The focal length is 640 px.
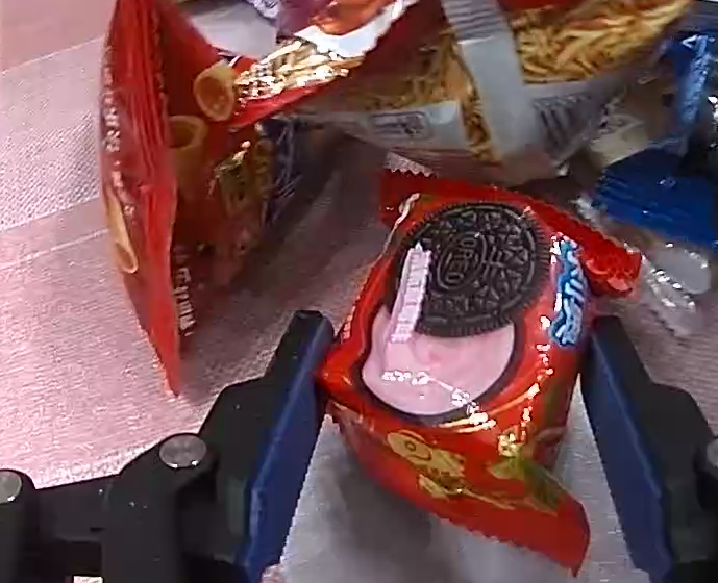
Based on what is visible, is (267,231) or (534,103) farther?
(267,231)

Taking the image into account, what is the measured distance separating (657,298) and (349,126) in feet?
0.325

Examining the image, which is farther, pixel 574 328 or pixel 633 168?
pixel 633 168

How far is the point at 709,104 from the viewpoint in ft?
0.424

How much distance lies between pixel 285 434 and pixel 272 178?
0.276 ft

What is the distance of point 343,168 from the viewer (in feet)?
0.658

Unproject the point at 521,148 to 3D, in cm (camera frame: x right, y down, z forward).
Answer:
(3.5, -3.0, 13.1)

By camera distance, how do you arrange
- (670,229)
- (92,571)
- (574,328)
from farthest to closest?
(670,229) > (574,328) > (92,571)

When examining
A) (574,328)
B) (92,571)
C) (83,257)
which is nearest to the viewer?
(92,571)

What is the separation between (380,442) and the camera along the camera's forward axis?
109mm

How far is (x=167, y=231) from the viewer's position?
0.137 meters

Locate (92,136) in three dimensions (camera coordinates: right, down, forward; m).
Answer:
(-0.099, -0.051, 0.215)

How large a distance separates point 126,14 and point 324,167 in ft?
0.317

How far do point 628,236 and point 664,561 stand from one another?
0.122m

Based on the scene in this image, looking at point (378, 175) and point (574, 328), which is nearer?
point (574, 328)

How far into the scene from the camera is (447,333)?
0.372 ft

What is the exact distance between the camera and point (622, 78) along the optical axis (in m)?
0.116

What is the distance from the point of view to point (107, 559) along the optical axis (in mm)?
67

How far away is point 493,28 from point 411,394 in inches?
2.77

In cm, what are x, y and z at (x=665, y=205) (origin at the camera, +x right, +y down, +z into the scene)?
(7.5, -1.9, 14.4)

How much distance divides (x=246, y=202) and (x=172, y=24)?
50mm

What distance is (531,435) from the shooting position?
100 mm

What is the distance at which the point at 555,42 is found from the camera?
0.112 m
